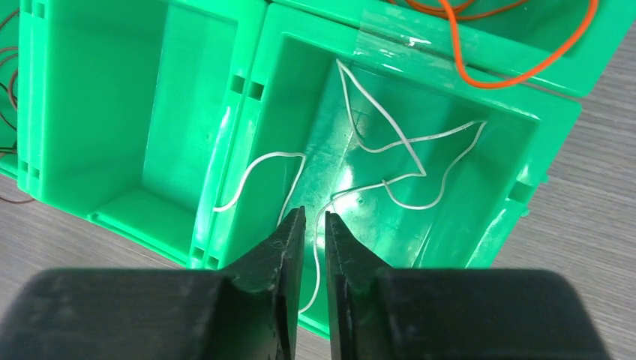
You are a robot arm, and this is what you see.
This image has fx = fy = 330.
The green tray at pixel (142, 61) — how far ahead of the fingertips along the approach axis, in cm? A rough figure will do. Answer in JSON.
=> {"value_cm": 12}
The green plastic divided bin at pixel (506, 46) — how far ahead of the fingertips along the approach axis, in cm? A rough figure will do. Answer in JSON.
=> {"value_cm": 2}
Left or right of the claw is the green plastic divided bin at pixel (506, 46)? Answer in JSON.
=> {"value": "right"}
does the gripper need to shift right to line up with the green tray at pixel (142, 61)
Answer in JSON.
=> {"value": false}
